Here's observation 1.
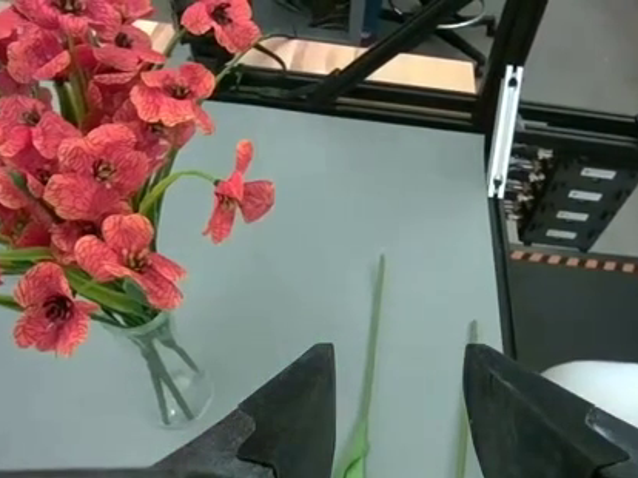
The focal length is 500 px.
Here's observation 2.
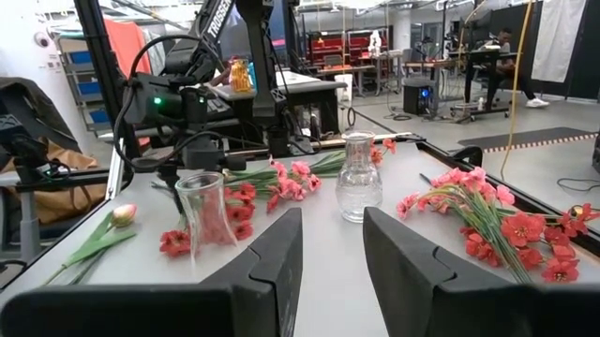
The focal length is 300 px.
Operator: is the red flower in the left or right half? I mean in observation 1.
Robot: left
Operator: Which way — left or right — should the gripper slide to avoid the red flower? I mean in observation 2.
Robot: left
